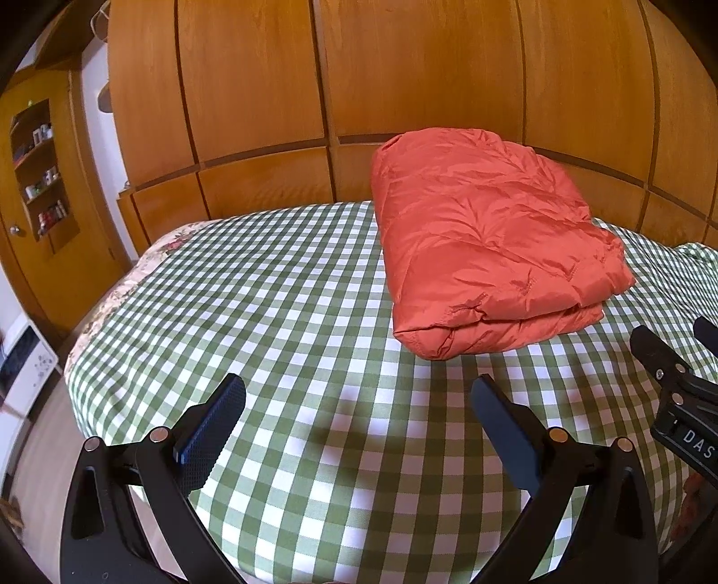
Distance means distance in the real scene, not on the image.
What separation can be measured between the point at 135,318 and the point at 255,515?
1.130 ft

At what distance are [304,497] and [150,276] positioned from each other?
47.5 cm

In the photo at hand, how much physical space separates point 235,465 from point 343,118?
2.041 ft

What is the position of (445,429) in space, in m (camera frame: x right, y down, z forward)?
(0.065, 0.099, 0.187)

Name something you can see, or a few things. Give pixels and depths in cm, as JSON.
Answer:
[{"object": "green-checked bedspread", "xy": [287, 314], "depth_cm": 30.1}, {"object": "orange puffer jacket", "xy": [485, 234], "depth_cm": 27.3}]

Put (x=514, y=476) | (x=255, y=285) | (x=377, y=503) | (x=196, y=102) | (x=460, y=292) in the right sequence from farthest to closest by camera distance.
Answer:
(x=196, y=102)
(x=255, y=285)
(x=460, y=292)
(x=377, y=503)
(x=514, y=476)

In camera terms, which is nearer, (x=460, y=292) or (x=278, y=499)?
(x=278, y=499)

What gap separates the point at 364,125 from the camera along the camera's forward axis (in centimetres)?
51.1

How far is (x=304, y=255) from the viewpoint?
0.396 m

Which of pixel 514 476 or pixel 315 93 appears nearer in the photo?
pixel 514 476

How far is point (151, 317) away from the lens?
0.315m

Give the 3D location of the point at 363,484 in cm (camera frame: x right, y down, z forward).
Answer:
(0.2, 12.8, 16.0)

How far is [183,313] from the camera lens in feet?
1.038

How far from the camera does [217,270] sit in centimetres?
38.9

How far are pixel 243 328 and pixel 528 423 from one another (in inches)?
11.27

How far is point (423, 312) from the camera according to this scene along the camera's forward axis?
216 millimetres

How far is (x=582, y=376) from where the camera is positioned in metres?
0.199

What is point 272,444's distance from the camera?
0.611ft
